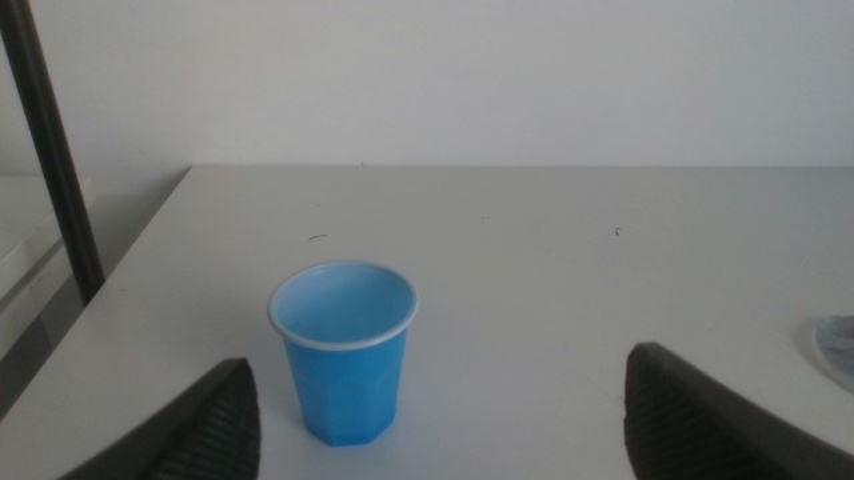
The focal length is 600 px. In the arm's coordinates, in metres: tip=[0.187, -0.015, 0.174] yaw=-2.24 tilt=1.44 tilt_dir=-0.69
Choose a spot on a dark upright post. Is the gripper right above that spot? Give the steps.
Dark upright post: pixel (54, 147)
Going straight down, the gripper lands: below the picture
Gap right in the picture ≈ -0.246 m
Gap up in the picture ≈ 0.296 m
Picture right, in the arm's axes = (cos(yaw), sin(yaw)) = (cos(-2.24), sin(-2.24)) = (-0.620, -0.784)
Picture up, in the arm's axes = (-sin(yaw), cos(yaw)) = (0.784, -0.620)
Move = gap right × picture right + gap up × picture up = -0.246 × (-0.620, -0.784) + 0.296 × (0.784, -0.620) = (0.385, 0.009) m
New position = tip + move = (0.187, -0.015) + (0.385, 0.009) = (0.572, -0.006) m
Length of the move = √(0.385² + 0.009²) = 0.385 m
Lined up (within 0.02 m)? 0.385 ≥ 0.02, so no
